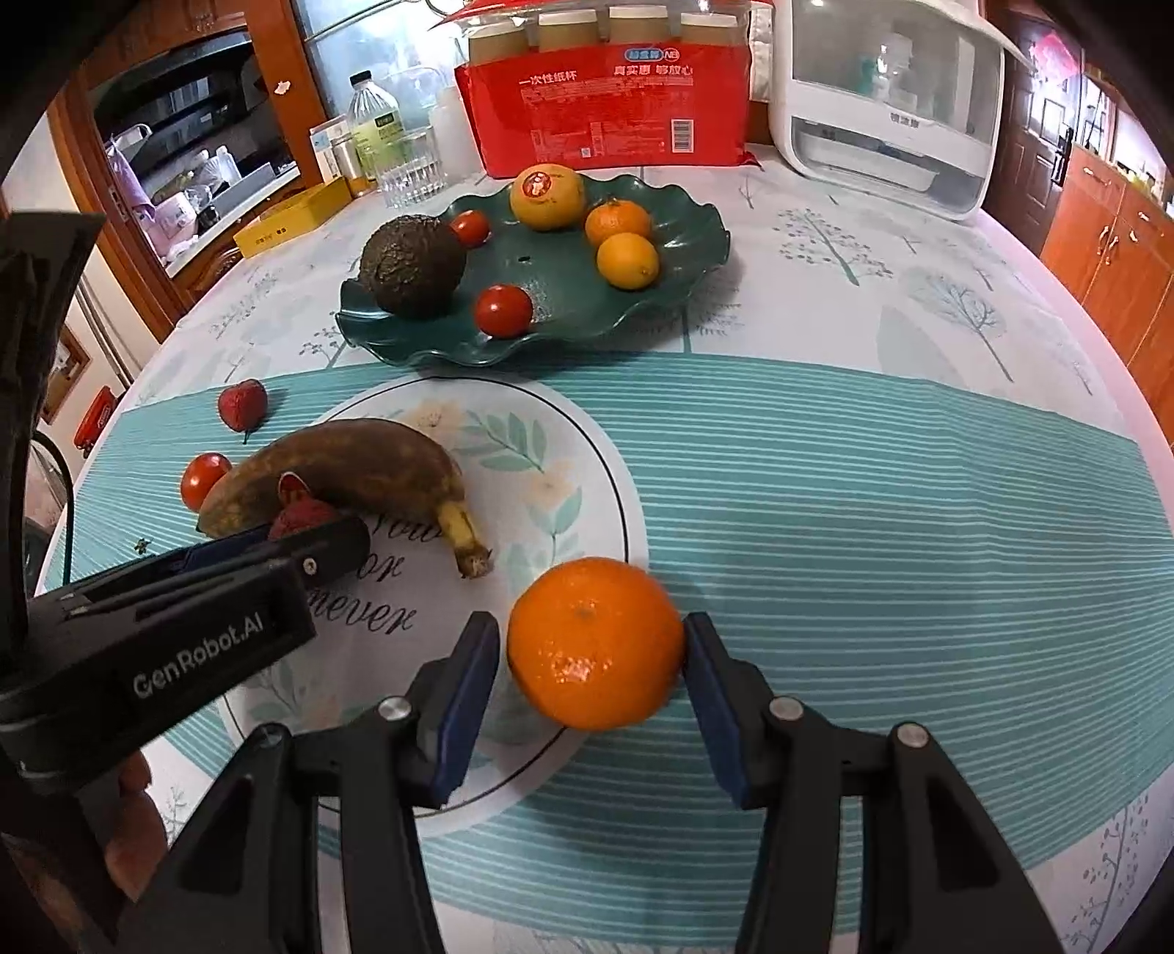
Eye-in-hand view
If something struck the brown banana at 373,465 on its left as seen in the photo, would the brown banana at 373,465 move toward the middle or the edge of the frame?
the middle
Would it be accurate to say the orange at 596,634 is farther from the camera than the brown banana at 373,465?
no
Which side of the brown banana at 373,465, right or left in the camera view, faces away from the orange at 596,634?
left
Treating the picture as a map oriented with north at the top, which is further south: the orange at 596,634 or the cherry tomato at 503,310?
the orange
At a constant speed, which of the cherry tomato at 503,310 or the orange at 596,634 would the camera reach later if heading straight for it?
the cherry tomato
